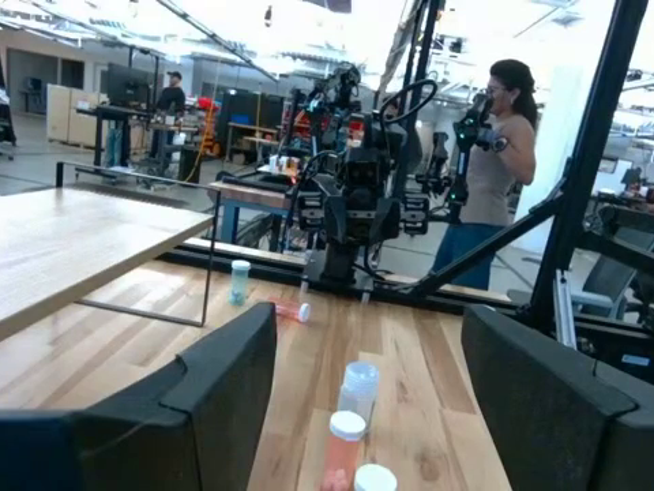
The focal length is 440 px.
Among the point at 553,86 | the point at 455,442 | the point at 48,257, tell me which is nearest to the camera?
the point at 48,257

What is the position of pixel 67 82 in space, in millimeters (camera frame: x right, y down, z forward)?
(-2687, -1686, 4613)

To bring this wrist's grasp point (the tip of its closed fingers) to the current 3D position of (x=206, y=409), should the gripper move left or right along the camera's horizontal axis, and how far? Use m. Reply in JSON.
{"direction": "left", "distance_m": 0.030}

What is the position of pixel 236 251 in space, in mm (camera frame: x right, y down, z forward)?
(-174, 12, 856)

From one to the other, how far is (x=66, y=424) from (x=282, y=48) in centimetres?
478.2

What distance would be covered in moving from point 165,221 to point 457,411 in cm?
37.2

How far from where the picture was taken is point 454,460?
39.3 cm

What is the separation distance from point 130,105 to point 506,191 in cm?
404.3

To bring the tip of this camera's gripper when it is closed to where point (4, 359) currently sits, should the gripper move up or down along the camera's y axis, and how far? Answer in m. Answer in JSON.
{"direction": "down", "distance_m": 0.091}

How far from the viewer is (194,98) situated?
4552 millimetres

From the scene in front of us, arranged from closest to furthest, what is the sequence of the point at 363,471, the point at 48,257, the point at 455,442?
the point at 363,471 < the point at 48,257 < the point at 455,442

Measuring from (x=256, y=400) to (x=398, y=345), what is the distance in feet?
1.782

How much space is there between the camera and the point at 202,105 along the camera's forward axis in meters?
4.528

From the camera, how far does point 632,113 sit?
4.120m

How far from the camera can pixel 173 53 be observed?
4467mm

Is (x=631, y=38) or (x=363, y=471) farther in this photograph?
(x=631, y=38)

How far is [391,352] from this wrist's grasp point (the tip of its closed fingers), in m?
0.491

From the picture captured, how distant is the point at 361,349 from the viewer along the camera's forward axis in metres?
0.575

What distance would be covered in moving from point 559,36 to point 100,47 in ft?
14.806

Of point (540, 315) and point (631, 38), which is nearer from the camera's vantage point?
point (631, 38)

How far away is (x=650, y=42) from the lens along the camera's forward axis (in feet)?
12.951

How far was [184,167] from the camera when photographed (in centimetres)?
461.3

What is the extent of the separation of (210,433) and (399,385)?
47.3 cm

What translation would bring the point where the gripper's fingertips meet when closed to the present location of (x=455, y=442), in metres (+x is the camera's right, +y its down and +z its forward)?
(0.111, 0.169, 0.308)

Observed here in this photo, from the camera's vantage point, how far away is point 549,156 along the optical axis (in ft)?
12.956

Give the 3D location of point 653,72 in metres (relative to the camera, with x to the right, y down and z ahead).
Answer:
(3.025, -1.598, 3.988)

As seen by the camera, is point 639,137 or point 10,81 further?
point 10,81
